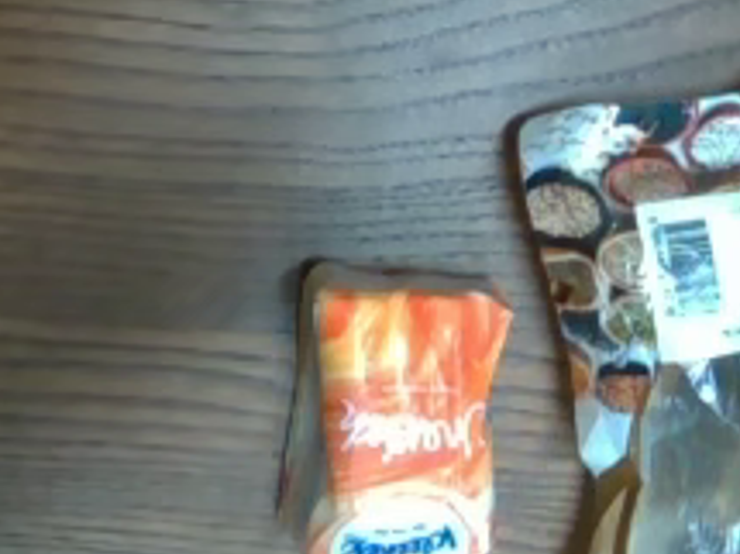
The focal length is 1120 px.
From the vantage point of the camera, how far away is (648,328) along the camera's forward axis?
11.22 inches

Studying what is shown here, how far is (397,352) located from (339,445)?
1.06 inches

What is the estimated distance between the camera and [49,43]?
279mm

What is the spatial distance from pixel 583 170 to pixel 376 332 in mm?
67

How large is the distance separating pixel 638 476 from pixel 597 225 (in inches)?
2.71

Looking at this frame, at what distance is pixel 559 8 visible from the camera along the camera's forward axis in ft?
0.972

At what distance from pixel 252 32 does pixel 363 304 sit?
7.6cm

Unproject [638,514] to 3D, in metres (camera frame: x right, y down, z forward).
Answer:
(0.070, 0.062, 0.304)

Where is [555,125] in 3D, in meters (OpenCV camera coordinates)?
(0.047, -0.039, 0.288)

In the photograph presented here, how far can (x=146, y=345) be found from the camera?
298 millimetres

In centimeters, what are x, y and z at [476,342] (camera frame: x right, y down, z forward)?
(2.6, 1.6, 28.1)

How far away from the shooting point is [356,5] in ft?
0.945

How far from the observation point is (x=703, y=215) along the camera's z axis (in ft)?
0.933

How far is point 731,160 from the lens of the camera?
28.7 cm

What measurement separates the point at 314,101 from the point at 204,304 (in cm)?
6.1

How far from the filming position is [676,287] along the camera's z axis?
283mm

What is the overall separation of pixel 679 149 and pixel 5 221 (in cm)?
17.4

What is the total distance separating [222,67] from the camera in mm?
286
